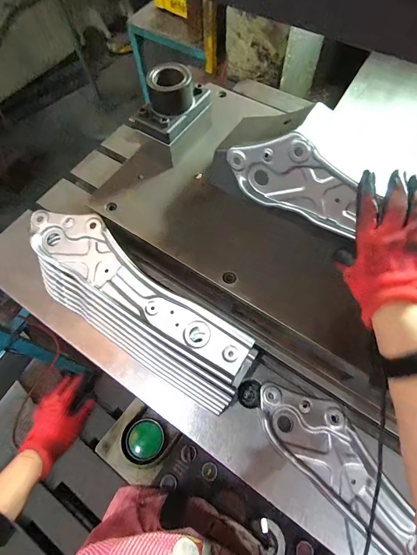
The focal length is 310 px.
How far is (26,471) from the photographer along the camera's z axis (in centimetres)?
42.0

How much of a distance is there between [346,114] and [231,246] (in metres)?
0.733

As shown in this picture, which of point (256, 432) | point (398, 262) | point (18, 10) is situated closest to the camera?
point (398, 262)

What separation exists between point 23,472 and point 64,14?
9.018 feet

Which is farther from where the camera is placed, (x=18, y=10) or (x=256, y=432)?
(x=18, y=10)

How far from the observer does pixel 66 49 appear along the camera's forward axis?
2.202 metres

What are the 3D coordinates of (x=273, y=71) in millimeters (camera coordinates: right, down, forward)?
(170, -538, 795)

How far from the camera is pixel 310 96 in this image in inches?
42.59

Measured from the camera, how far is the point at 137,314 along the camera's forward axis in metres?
0.491

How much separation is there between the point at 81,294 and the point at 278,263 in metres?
0.347

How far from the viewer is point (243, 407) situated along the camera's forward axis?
506 millimetres

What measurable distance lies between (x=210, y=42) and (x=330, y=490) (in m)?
1.272

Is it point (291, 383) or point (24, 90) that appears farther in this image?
point (24, 90)

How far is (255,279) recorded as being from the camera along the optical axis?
1.791ft

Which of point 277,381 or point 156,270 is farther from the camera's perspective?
point 156,270

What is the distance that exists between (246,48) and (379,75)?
1.600ft

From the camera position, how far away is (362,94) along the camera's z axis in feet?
3.191

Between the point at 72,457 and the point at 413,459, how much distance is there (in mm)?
1428

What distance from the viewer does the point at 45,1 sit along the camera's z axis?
1.937 metres

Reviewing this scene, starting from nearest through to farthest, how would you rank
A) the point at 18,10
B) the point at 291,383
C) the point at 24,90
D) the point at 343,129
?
the point at 343,129 < the point at 291,383 < the point at 18,10 < the point at 24,90

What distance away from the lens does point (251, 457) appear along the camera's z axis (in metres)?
0.483

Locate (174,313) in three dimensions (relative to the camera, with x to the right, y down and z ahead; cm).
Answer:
(-5.5, 5.7, 48.6)

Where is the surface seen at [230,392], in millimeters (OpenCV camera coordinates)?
(32, 168, 446)
